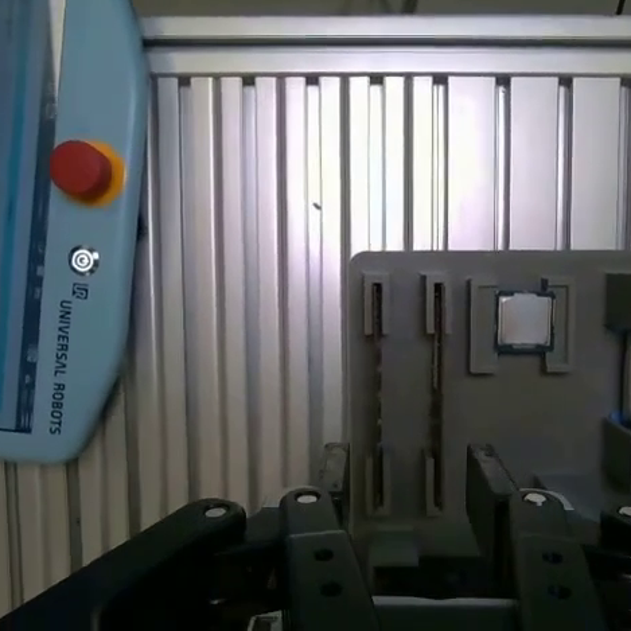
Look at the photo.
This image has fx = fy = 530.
the silver processor chip est. width (cm): 3.3
distance from camera to the light-blue teach pendant (cm): 30.3
measured distance the grey parts holder at (587,389) to the silver processor chip at (525,322) (cm): 6.3
the grey parts holder depth estimate (cm): 33.6
